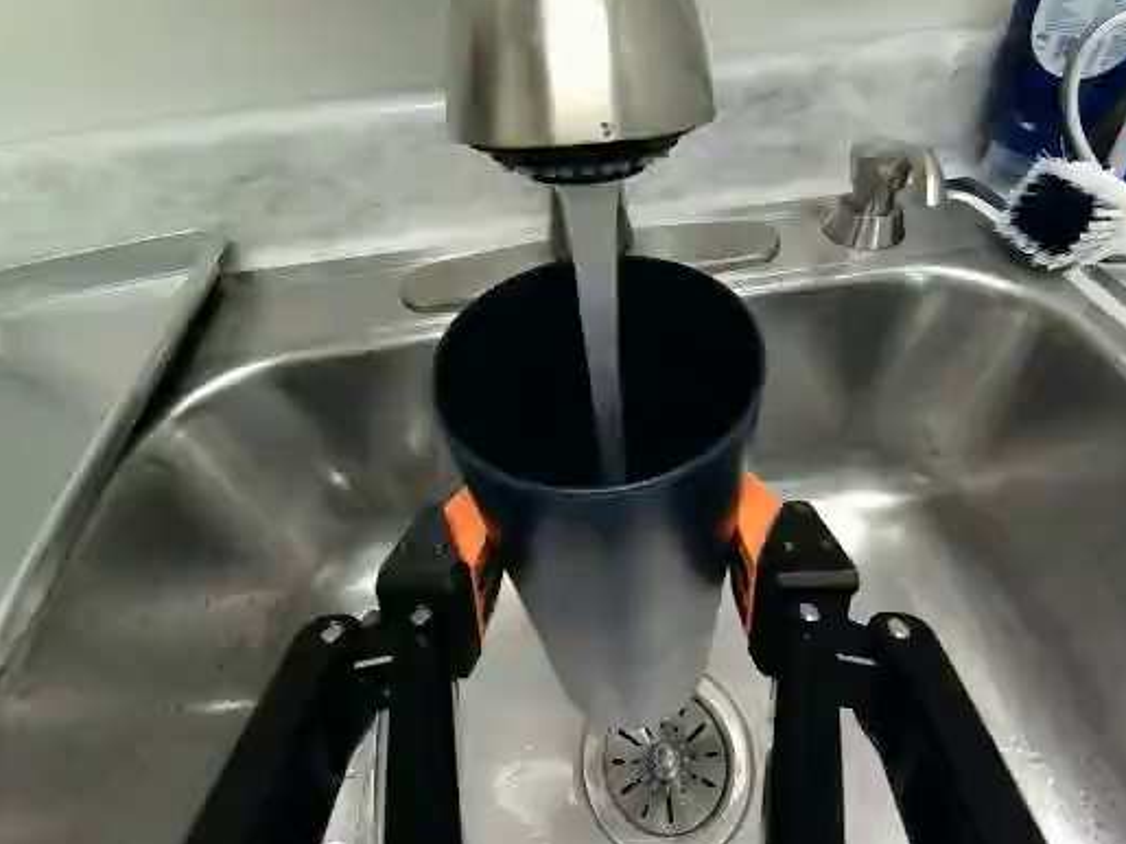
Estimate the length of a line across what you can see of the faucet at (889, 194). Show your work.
Physical size ≈ 6.8 cm
Edge pixels: (868, 251), (908, 144)
Apparent size = sqrt((908 - 868)^2 + (251 - 144)^2) = 114 px
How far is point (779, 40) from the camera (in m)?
0.371
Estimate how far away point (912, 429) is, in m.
0.396
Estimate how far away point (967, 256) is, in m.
0.342
